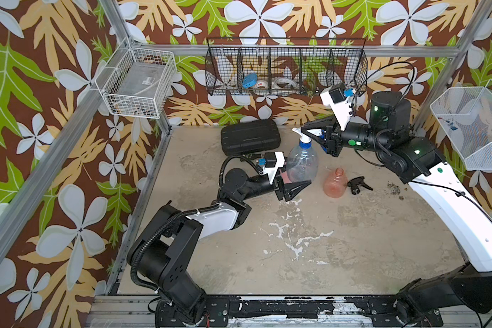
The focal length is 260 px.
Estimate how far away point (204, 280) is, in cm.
81.4
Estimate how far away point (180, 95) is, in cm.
113.1
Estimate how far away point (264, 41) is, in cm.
94.0
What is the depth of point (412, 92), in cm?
112.4
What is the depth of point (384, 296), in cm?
79.8
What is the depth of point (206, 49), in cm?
92.5
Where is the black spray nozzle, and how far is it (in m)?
(355, 183), 1.028 m
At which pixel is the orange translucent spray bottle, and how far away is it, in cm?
(335, 183), 102.1 cm
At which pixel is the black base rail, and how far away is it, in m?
(214, 313), 0.749 m
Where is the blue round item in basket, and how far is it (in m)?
(249, 80), 0.959 m
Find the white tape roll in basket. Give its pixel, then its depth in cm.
(281, 83), 99.6 cm
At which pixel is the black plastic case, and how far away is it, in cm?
(252, 138), 110.7 cm
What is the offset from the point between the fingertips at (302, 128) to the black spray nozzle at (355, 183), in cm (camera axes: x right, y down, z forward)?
24.9, 17.8, 40.1
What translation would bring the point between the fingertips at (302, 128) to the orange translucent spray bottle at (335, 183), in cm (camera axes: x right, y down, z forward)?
16.6, 17.9, 39.4
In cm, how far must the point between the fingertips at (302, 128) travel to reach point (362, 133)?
14.5
